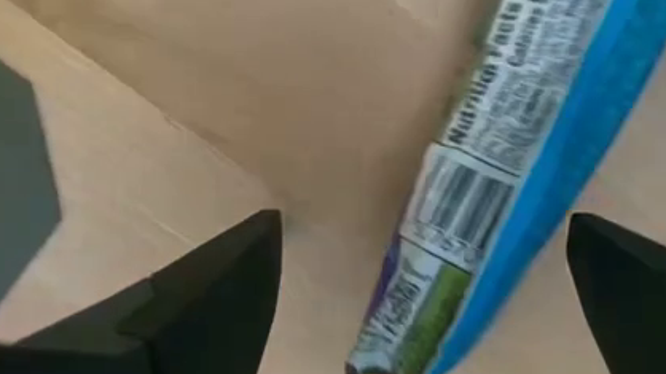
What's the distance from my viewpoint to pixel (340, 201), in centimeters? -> Roughly 12.4 cm from the viewpoint.
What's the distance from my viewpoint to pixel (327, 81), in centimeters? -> Roughly 11.8 cm from the viewpoint.
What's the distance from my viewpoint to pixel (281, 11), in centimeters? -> Roughly 11.5 cm from the viewpoint.
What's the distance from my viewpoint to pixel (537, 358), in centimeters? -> Roughly 14.0 cm from the viewpoint.
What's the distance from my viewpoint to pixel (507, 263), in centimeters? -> Roughly 10.7 cm from the viewpoint.
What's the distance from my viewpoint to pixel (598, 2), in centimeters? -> Roughly 9.5 cm from the viewpoint.
